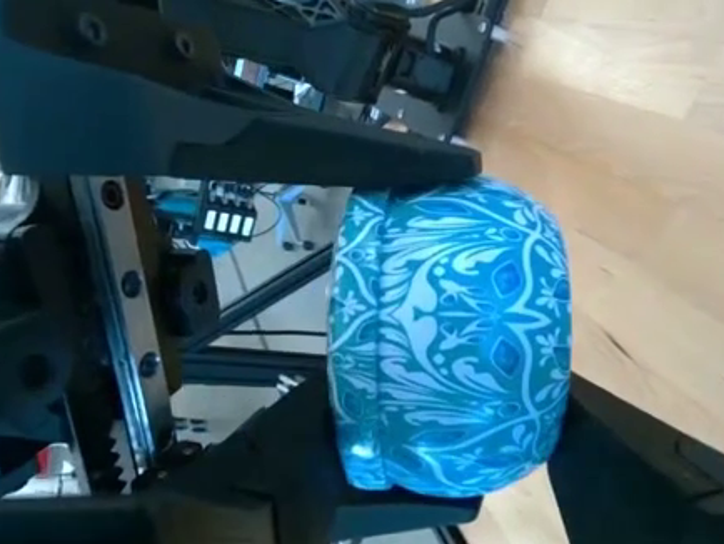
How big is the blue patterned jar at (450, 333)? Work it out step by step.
Actual span ≈ 5.4 cm
Edges: (450, 186), (450, 496)
Apparent span = 496 − 186 = 310 px
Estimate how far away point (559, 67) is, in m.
0.444
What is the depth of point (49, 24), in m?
0.089
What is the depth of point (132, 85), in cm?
9.1
